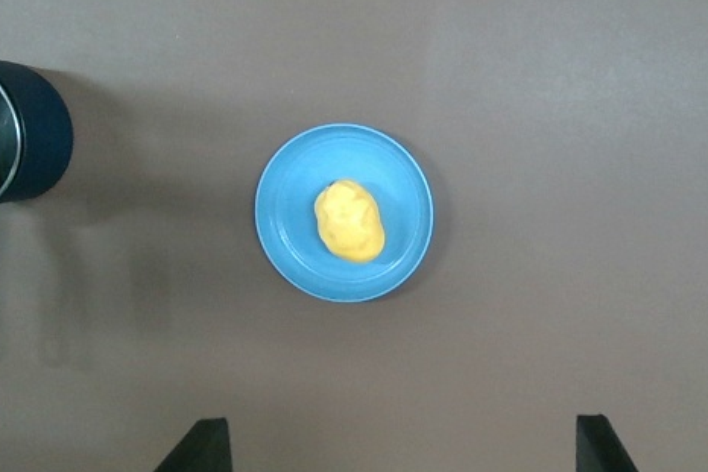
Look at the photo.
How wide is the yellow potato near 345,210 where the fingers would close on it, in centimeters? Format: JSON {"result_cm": 6.4}
